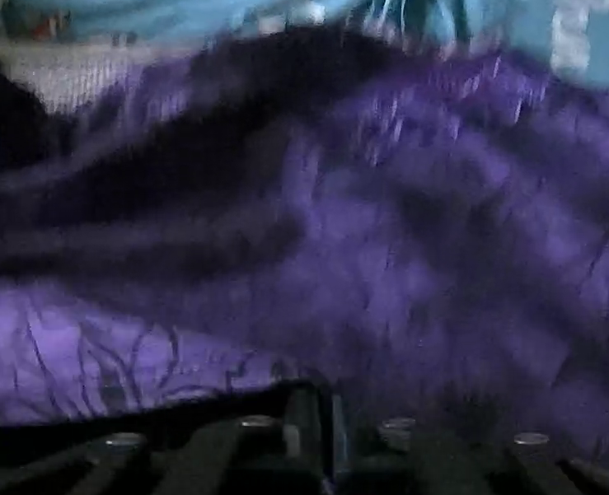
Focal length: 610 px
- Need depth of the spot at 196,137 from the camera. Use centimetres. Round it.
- 40 cm
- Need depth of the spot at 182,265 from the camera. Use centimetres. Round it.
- 31 cm
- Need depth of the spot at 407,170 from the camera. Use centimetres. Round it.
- 39 cm
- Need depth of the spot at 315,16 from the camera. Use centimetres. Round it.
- 59 cm
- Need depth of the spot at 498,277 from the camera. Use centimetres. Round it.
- 29 cm
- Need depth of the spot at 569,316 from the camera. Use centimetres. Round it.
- 26 cm
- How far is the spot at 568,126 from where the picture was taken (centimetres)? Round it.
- 42 cm
